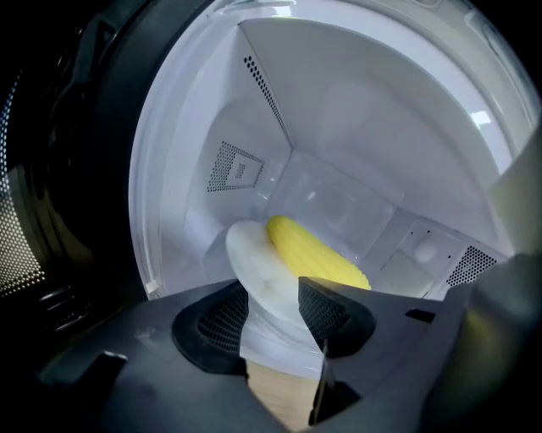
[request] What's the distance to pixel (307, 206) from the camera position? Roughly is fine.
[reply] It's 27 centimeters away.
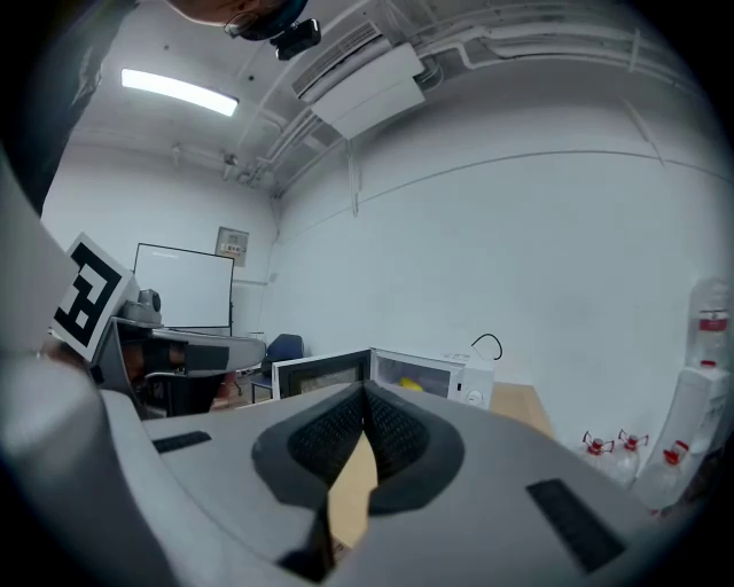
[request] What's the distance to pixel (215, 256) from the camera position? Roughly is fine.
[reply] It's 157 centimeters away.
